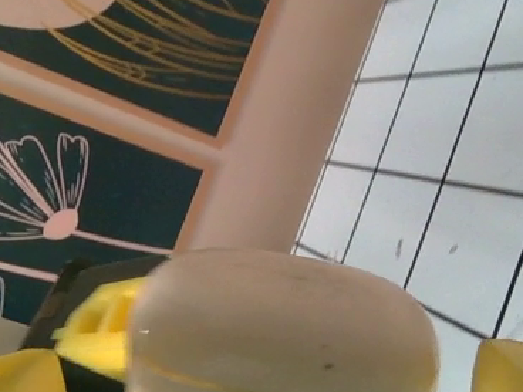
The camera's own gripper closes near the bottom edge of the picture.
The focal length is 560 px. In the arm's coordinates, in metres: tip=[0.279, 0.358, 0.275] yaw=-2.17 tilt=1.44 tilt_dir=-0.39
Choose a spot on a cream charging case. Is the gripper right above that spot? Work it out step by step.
Cream charging case: pixel (317, 347)
Going straight down, the gripper lands at: (265, 376)
Error right in the picture ~ 0.013 m
Error up in the picture ~ -0.001 m
Picture right, in the arm's axes = (cos(yaw), sin(yaw)) = (cos(-2.17), sin(-2.17)) = (-0.564, -0.826)
Picture up, in the arm's axes = (-sin(yaw), cos(yaw)) = (0.826, -0.564)
Move = error right * picture right + error up * picture up = 0.013 * (-0.564, -0.826) + (-0.001) * (0.826, -0.564) = (-0.008, -0.010) m
Target = tip + move = (0.279, 0.358) + (-0.008, -0.010) = (0.271, 0.348) m
Length of the move = sqrt((-0.008)**2 + (-0.010)**2) = 0.013 m
Lined up (within 0.02 m)? 0.013 < 0.02, so yes
